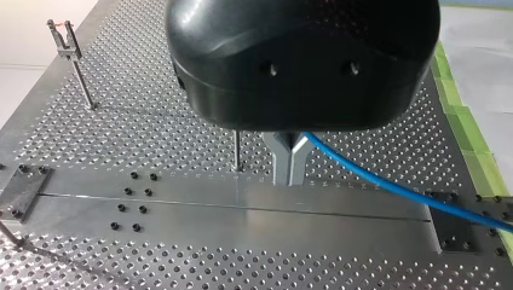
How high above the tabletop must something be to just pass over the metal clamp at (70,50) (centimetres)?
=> 16.4cm
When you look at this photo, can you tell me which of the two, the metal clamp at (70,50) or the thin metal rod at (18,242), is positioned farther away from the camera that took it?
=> The metal clamp
